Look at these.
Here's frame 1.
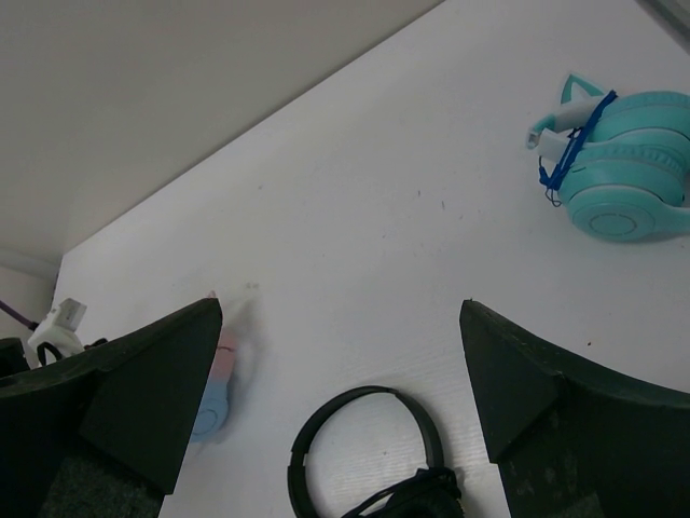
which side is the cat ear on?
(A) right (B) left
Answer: A
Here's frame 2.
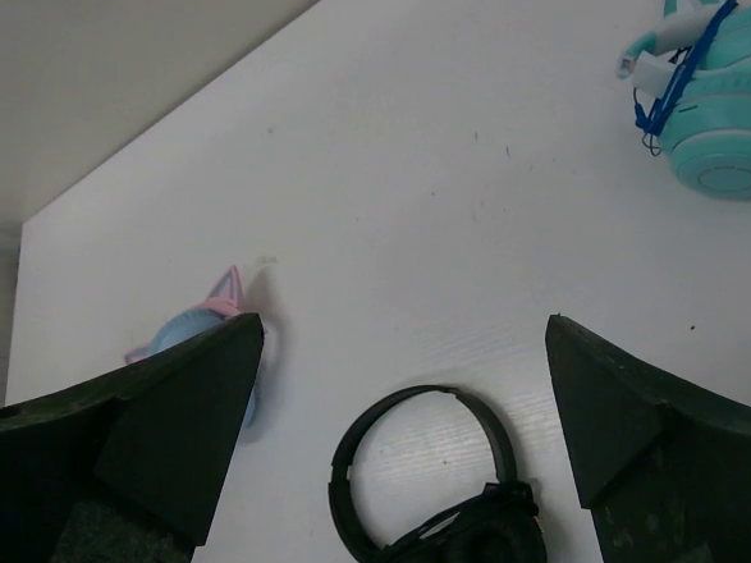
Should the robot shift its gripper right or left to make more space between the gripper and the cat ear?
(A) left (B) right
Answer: B
